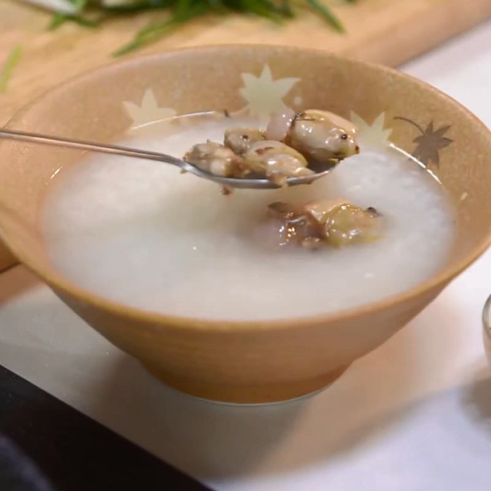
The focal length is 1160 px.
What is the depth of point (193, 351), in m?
0.34
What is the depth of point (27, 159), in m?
0.42
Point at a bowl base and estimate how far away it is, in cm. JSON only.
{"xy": [246, 390], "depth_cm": 38.2}
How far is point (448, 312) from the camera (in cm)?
43.5
